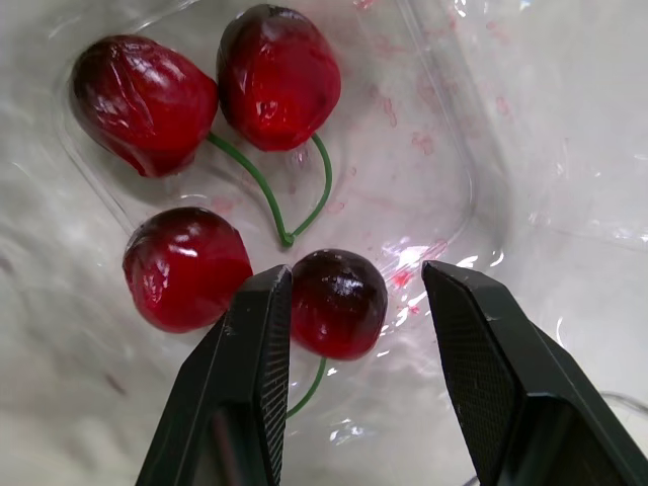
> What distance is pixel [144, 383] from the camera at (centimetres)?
12.4 cm
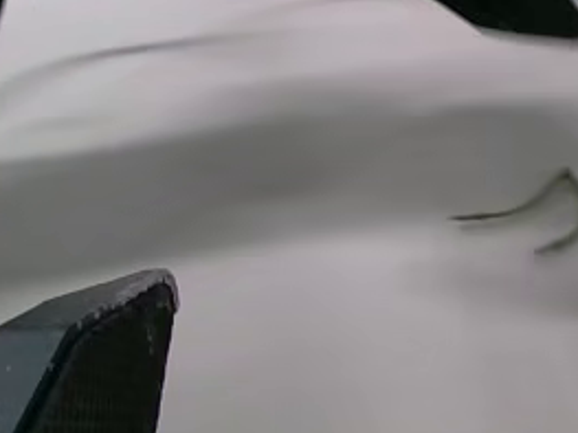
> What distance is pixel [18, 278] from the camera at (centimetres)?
33.5 cm
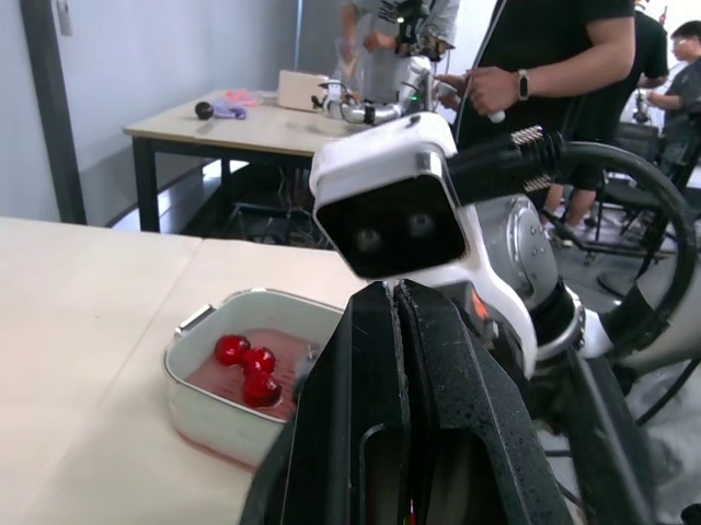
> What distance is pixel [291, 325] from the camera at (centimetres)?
45.8 cm
